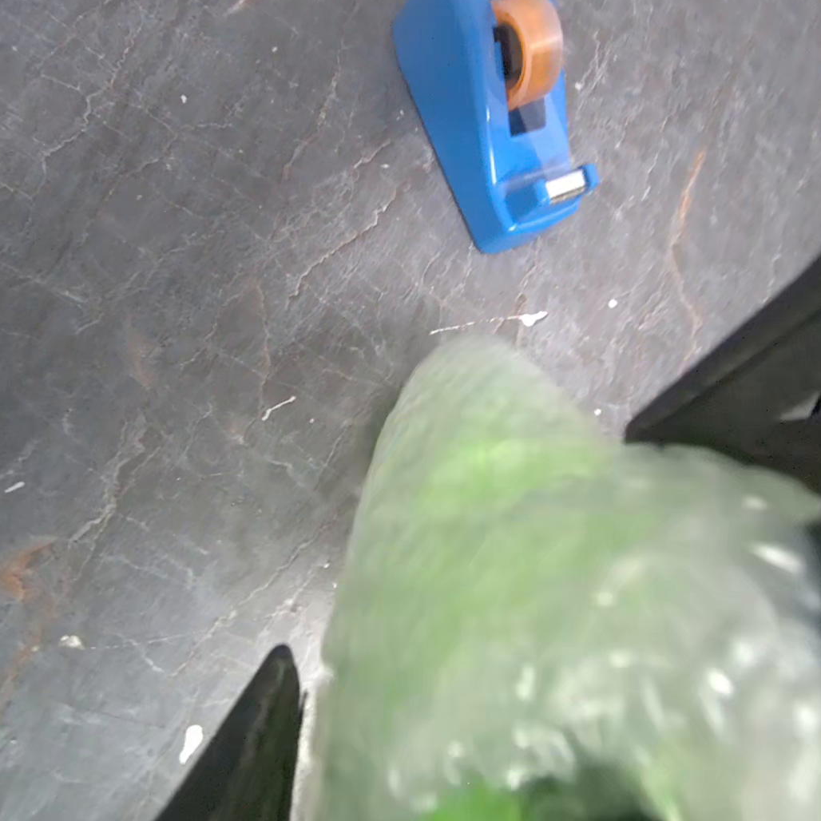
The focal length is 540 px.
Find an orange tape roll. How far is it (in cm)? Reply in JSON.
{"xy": [523, 13], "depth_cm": 21.8}
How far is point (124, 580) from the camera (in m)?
0.189
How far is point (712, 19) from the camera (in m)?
0.357
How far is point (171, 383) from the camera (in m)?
0.202
